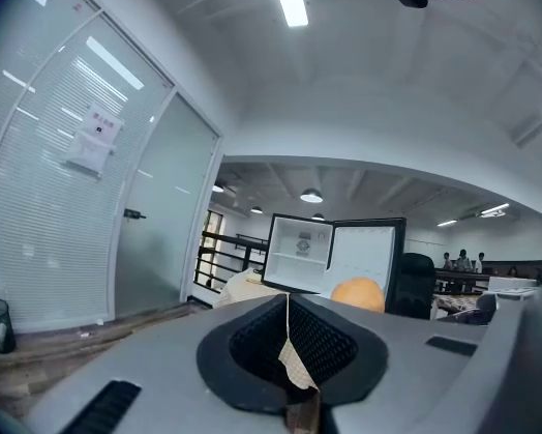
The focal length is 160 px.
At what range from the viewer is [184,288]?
73.43 inches

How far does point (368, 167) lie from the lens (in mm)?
1677

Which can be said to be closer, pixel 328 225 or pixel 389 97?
pixel 328 225

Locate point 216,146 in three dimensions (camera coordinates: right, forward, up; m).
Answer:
(-0.806, 2.143, 1.025)

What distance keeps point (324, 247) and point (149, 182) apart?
1.727 m

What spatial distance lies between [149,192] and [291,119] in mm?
2045

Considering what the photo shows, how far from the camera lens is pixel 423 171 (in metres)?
1.341

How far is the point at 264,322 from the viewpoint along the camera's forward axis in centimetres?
8.0

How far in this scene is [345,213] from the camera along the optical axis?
3.872 metres

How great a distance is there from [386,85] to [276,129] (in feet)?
6.427

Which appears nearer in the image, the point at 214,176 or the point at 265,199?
the point at 214,176

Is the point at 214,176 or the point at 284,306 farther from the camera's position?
the point at 214,176

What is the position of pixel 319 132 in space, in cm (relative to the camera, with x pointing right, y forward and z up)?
(63.0, 189.2, 115.2)

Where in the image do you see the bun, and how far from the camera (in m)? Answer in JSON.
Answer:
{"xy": [358, 291], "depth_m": 0.158}

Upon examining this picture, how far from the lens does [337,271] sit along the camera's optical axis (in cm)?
74.1

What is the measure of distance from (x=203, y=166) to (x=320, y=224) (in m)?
1.801

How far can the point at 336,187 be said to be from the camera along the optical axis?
375.7 centimetres

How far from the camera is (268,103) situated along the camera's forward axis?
2298mm
